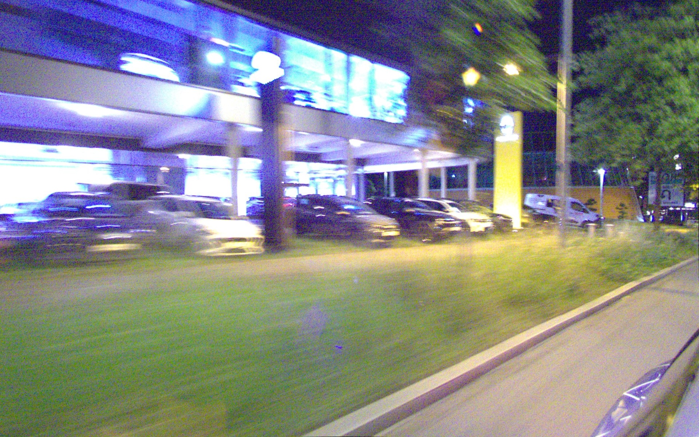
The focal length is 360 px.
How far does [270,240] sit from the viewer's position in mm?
11326

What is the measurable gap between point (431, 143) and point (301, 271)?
363 cm

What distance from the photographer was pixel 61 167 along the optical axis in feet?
56.9

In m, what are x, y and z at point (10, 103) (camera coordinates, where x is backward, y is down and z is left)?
(-12.30, -3.64, 11.37)

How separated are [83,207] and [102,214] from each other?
230cm

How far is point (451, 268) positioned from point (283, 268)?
3527 mm

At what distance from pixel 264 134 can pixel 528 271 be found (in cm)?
826

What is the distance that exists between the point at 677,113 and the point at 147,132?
22701mm

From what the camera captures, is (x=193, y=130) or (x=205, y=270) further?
(x=193, y=130)

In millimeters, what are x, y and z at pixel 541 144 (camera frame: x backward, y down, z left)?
(-46949, -8772, -25544)

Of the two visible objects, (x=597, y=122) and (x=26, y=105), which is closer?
(x=26, y=105)

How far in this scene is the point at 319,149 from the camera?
85.3 feet

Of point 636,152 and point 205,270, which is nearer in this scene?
point 205,270

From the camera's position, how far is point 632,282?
7.47 metres

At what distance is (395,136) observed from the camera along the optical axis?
22.3 feet

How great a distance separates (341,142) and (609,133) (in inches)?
532

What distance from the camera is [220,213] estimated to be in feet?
31.2

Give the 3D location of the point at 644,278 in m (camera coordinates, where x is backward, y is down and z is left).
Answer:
(-7.84, 1.35, -6.50)

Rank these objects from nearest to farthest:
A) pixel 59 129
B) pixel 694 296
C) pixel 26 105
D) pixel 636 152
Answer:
1. pixel 694 296
2. pixel 26 105
3. pixel 636 152
4. pixel 59 129

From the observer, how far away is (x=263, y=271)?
24.5 ft

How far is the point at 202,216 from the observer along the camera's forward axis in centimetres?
894

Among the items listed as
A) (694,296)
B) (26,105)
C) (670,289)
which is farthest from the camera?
(26,105)

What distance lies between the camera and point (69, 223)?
23.1 ft
